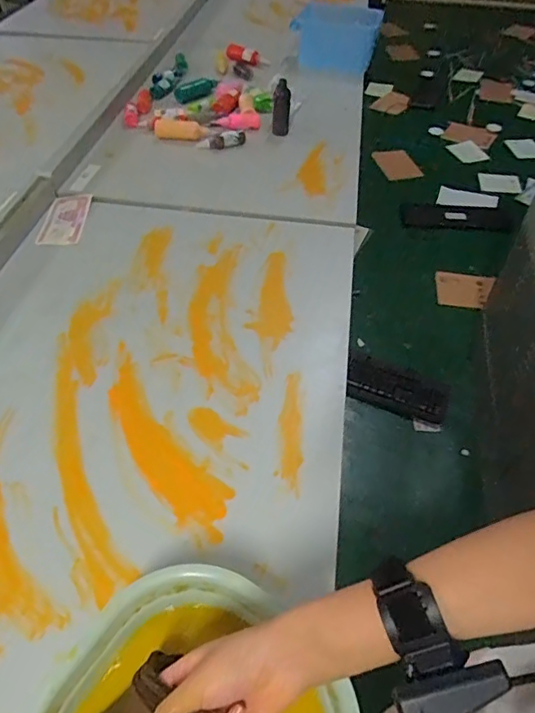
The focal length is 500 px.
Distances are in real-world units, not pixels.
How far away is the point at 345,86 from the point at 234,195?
765 mm

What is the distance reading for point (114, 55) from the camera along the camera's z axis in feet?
5.11

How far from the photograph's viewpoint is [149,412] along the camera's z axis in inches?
26.22

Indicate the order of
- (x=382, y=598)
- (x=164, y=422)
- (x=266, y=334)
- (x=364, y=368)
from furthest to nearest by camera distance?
1. (x=364, y=368)
2. (x=266, y=334)
3. (x=164, y=422)
4. (x=382, y=598)

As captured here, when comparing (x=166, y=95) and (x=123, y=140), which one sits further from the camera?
(x=166, y=95)

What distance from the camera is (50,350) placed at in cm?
72.1

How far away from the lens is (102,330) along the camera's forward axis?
2.483ft

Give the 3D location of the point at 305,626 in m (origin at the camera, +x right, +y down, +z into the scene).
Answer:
(0.025, 0.178, 0.331)

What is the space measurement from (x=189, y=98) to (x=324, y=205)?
553 millimetres

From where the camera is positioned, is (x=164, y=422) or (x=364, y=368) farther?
(x=364, y=368)

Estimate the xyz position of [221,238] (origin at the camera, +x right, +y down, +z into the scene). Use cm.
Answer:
(-8.5, -21.7, 92.3)

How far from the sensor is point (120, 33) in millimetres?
1755

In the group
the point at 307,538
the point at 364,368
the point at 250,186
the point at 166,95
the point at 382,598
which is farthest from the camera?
the point at 364,368

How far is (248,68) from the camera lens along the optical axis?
144.9 cm

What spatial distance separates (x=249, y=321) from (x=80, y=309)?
0.27 m

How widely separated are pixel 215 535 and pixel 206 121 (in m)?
1.00

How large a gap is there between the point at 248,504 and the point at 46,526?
22.6cm

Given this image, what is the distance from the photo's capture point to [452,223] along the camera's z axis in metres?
2.33

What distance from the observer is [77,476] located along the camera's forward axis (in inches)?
23.59

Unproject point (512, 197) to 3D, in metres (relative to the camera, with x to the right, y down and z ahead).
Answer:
(1.206, -0.781, 2.472)

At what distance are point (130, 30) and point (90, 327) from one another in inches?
58.76

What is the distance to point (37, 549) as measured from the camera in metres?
0.54

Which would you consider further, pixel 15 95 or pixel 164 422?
pixel 15 95
